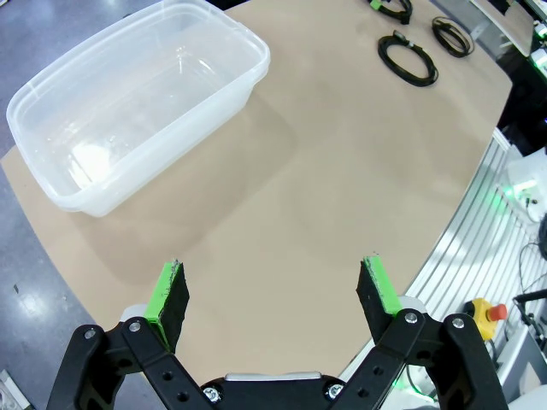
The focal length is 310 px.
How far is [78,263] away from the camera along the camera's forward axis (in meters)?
0.353

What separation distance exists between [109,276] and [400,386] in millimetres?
559

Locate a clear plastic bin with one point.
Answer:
(137, 102)

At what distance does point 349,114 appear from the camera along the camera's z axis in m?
0.514

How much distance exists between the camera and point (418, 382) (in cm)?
53.3

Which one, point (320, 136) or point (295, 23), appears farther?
point (295, 23)

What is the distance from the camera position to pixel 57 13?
1480 millimetres

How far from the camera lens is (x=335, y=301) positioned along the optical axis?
1.349 ft

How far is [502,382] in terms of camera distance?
1.657 feet

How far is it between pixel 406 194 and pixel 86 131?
52.2cm

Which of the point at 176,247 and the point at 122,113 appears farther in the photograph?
the point at 122,113

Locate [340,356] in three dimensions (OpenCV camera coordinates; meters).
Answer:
(0.093, 0.203, 0.389)

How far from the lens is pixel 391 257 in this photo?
1.474 feet

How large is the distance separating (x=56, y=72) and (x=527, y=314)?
1208 mm

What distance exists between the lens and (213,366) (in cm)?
35.2

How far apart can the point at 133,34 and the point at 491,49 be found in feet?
6.301

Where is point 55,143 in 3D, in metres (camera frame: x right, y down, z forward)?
(-0.329, -0.100, 0.380)

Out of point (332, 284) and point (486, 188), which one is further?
point (486, 188)
